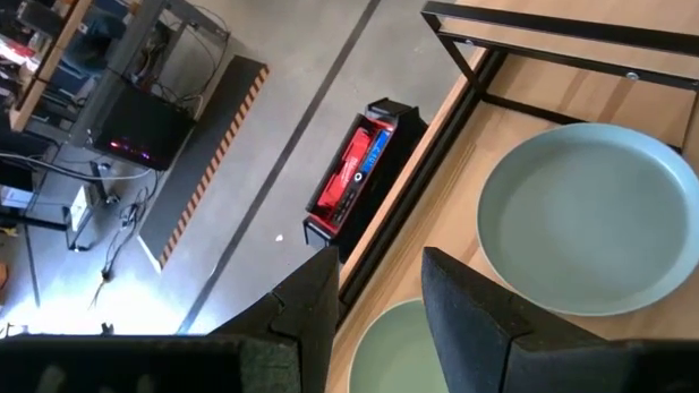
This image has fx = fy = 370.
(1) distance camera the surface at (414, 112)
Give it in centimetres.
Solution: 114.3 cm
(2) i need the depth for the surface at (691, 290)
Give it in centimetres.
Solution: 30.0 cm
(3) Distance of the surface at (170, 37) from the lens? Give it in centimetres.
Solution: 285.5 cm
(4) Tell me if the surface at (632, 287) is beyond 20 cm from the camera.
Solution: yes
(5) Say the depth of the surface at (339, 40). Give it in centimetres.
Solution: 207.0 cm
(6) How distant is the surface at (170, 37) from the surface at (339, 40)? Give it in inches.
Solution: 62.7 in
